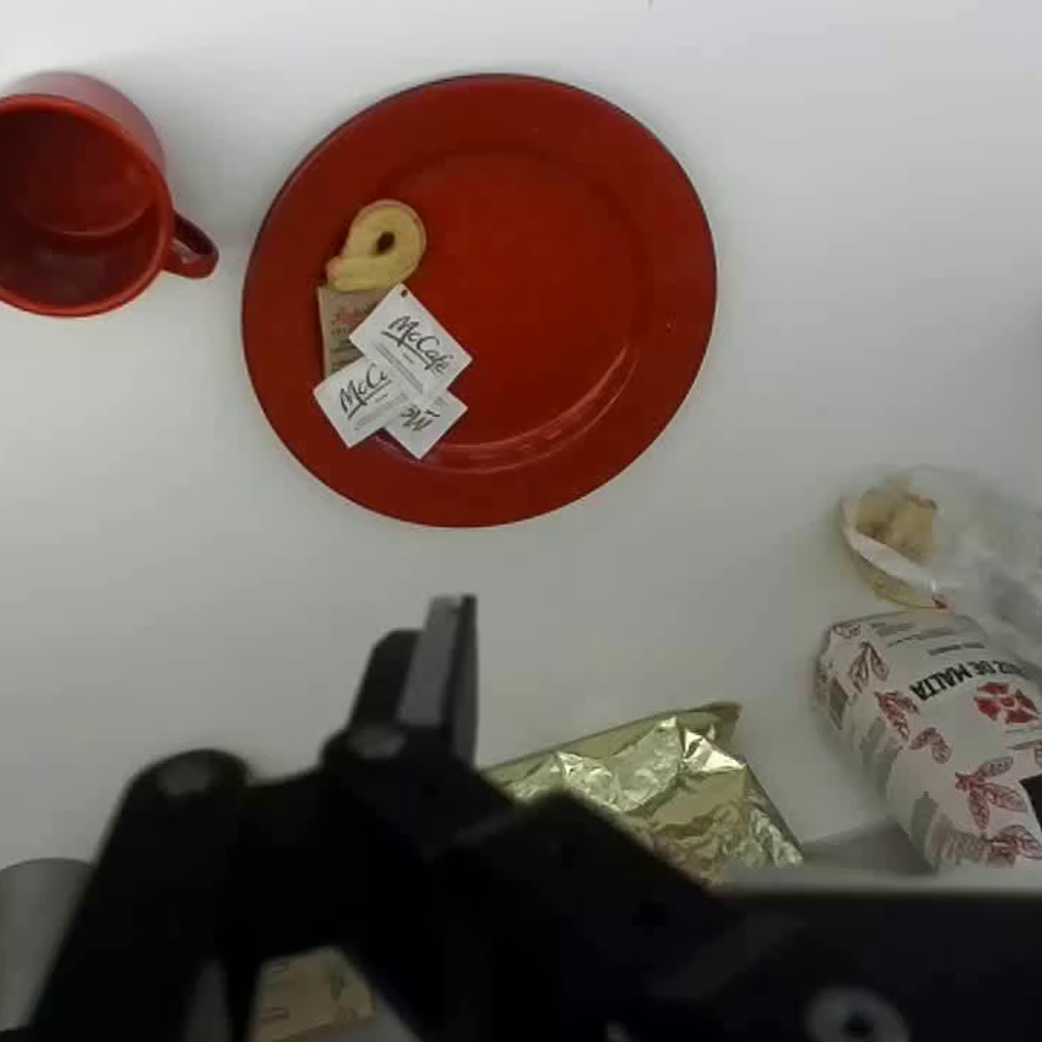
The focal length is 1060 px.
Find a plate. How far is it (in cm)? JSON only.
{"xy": [563, 275], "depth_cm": 56.7}
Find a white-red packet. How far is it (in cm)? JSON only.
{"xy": [938, 738], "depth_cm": 63.8}
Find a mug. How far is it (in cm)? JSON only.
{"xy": [55, 203], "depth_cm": 48.3}
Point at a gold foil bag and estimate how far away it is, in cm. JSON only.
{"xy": [656, 790], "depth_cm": 75.0}
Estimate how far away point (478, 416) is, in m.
0.599
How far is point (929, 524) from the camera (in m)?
0.665
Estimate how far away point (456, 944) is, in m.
0.098
